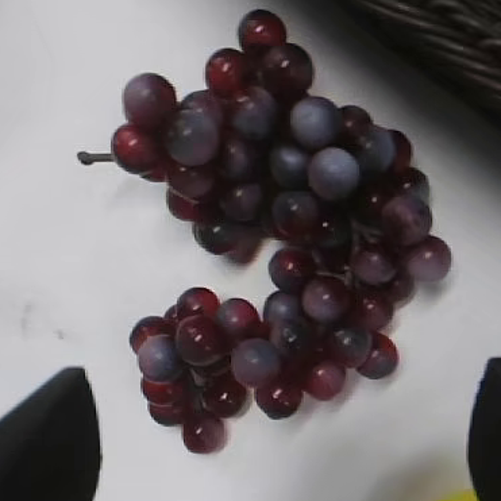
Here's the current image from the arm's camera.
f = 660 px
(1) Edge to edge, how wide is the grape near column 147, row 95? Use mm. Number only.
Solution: 19
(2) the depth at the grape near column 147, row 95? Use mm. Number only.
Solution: 226
